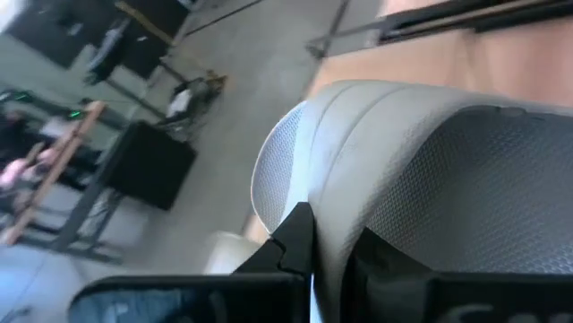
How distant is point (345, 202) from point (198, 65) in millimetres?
3887

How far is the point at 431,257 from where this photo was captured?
0.126 m

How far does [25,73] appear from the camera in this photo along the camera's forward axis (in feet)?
8.305

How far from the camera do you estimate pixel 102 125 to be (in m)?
2.860

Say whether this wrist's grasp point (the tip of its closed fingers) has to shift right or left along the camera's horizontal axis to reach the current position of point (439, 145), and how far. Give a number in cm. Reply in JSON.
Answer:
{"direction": "right", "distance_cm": 5.2}

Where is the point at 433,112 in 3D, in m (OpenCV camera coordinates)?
(0.037, -0.013, 0.073)

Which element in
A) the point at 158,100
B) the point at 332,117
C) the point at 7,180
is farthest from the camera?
the point at 158,100

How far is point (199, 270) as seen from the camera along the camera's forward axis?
6.234 ft

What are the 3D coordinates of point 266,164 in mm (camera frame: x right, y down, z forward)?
(-13, 0, 167)

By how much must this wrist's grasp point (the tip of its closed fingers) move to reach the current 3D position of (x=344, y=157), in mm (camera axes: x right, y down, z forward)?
(7, -21, -19)

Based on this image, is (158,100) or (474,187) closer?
(474,187)

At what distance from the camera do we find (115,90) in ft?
9.034

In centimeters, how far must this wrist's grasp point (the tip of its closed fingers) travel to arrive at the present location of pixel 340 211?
3.0

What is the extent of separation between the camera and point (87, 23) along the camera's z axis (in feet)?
8.448

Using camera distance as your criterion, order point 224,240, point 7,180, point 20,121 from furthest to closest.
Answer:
point 20,121 > point 7,180 > point 224,240

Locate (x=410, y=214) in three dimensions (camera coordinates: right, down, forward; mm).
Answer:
(53, 22, 127)

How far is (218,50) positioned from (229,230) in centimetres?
254.5

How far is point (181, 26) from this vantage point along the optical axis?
3.554 metres

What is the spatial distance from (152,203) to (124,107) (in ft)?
4.578

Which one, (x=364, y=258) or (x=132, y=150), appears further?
(x=132, y=150)

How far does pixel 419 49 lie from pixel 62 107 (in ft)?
10.413

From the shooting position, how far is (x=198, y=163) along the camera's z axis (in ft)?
8.405

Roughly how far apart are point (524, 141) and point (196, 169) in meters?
2.582

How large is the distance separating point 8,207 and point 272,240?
3.038m

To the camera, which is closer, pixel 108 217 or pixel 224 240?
pixel 224 240

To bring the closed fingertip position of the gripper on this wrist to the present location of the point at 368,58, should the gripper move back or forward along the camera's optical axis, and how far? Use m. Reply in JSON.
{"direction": "forward", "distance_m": 0.270}

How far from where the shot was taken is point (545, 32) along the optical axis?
39.9cm
